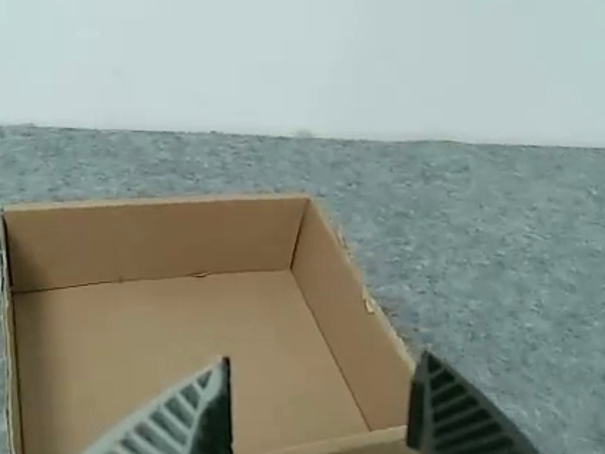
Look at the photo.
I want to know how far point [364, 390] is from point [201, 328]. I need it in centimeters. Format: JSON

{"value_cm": 8.9}

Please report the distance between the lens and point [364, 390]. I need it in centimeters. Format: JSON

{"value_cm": 30.6}

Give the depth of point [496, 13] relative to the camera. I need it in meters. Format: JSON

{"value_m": 0.494}

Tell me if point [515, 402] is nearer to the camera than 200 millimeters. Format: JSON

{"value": false}

